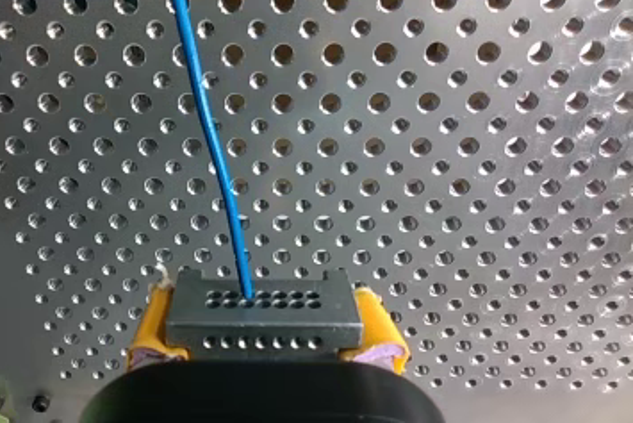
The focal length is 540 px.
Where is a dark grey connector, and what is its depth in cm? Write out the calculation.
Position in the image: (264, 307)
Endpoints: (166, 315), (359, 315)
Size in pixels = 359 − 166 = 193 px
Actual size ≈ 4.1 cm
Depth = focal length × actual size ÷ size in pixels = 540 × 4.1 ÷ 193 = 11.5 cm
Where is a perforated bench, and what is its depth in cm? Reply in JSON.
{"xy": [455, 156], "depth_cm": 23.5}
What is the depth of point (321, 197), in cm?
25.0
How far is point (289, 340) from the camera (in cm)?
11.2
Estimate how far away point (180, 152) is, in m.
0.240
